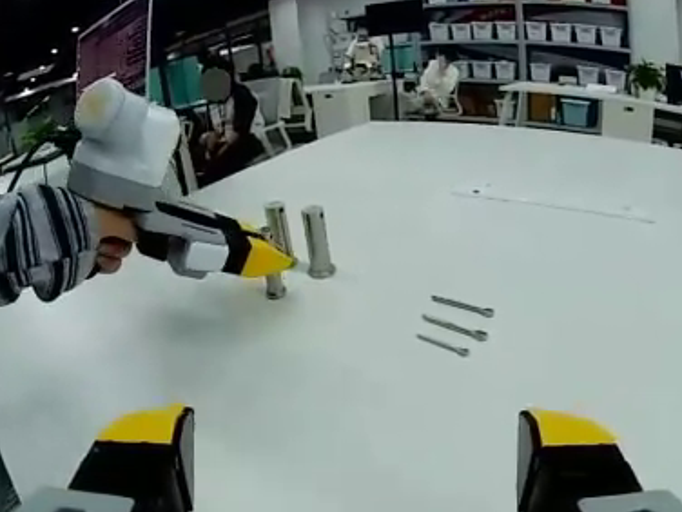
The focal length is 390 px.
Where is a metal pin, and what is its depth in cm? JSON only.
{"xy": [321, 267], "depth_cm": 35.0}
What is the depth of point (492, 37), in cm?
425.8
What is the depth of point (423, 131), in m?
0.964
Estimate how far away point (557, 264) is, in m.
0.319
